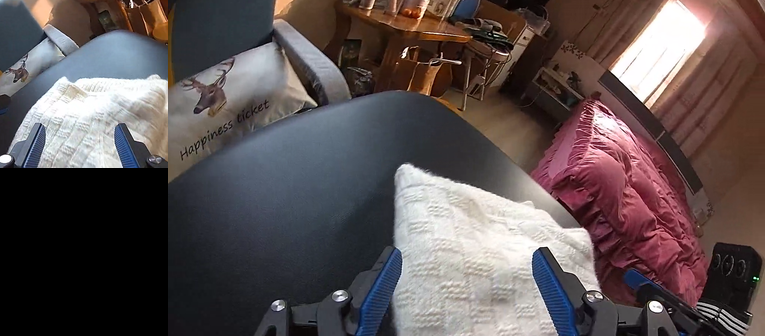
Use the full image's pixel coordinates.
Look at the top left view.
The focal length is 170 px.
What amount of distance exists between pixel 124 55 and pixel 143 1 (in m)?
0.772

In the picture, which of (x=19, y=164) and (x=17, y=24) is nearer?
(x=19, y=164)

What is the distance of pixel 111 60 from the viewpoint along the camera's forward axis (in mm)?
413

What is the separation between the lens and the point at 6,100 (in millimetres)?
187

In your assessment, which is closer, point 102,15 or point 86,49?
point 86,49

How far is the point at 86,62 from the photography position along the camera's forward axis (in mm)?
467

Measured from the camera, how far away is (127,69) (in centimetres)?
35.8

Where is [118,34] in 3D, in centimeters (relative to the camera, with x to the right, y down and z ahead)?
(10.7, -14.9, 48.8)

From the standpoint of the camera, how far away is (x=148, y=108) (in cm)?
17.5

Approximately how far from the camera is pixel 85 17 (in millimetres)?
1305

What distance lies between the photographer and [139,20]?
93.2cm

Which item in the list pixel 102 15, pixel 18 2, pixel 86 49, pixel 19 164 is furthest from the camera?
pixel 102 15

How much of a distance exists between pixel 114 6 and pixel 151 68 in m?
0.696

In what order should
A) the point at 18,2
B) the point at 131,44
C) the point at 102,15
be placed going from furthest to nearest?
the point at 102,15 > the point at 18,2 > the point at 131,44

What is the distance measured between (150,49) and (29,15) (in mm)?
827

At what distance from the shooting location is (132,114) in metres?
0.182

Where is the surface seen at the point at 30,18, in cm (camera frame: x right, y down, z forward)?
(-33.1, -40.5, 94.0)

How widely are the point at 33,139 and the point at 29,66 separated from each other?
78.9cm

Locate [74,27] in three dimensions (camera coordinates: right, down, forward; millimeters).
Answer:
(-72, -461, 1311)

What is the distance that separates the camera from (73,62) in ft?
1.641

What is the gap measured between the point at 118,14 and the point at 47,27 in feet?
1.467
